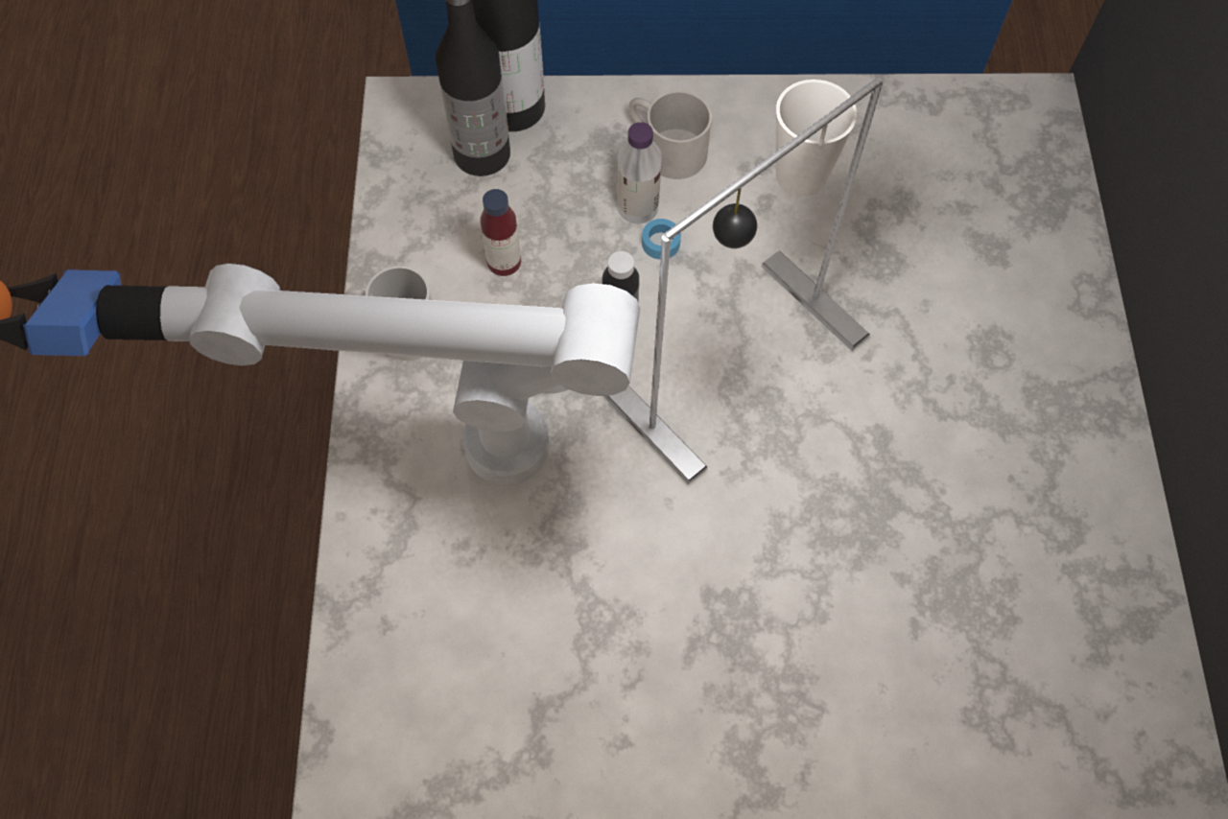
How far is the bottle at <500, 234> away from the point at <176, 557>?
approx. 1.13m
How far is the ball at <735, 226> away from the mug at <677, 124>?
approx. 0.52m
How far is the point at <354, 359> away from the point at <732, 189>?
approx. 0.59m
How far is the point at <620, 401> away from the point at <861, 83>?
approx. 0.59m
How far is the point at <10, 483> away from the point at <1200, 3>?
approx. 2.10m
